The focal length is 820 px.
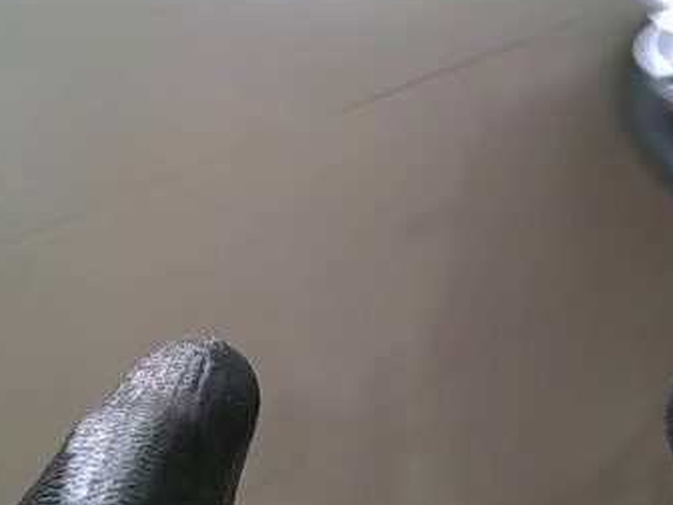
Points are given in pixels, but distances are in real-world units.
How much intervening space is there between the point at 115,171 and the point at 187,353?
356 millimetres

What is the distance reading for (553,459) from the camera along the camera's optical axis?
2.633 feet

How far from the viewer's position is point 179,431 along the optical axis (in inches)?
3.12

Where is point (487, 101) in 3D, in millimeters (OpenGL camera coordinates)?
(105, 104, -562)

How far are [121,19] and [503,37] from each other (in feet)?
0.85

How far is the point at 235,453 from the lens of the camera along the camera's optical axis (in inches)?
3.74

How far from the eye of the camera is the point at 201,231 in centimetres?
47.1

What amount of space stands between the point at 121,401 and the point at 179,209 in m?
0.38

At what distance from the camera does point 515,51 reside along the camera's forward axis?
1.836 feet

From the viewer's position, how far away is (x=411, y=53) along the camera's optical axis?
1.680 feet

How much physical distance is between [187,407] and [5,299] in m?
0.37

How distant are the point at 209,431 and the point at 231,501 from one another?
0.062 feet

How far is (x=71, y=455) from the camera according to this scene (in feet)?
0.24

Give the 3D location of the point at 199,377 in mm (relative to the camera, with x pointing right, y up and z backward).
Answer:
(-14, -13, -88)

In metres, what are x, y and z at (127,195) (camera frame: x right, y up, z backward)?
(-0.107, 0.029, -0.438)

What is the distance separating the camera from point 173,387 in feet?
0.28

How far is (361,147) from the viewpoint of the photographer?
0.52 metres
